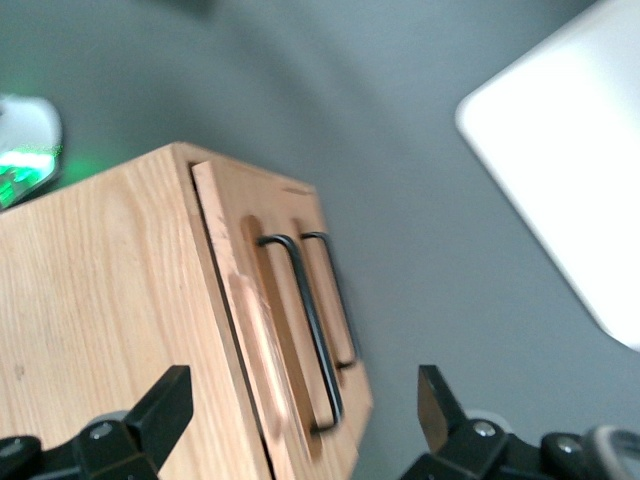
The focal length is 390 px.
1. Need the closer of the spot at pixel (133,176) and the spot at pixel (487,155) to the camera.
I'd say the spot at pixel (133,176).
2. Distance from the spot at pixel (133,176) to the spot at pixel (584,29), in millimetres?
Close to 554 millimetres.
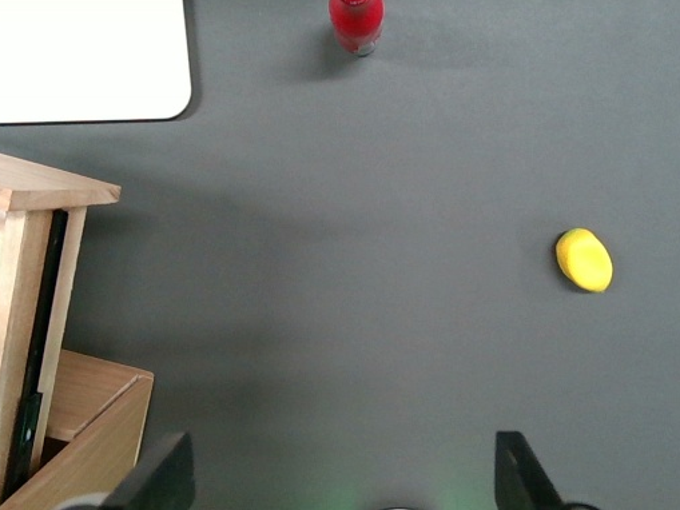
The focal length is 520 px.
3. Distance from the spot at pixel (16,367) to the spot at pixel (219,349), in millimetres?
Close to 275 millimetres.
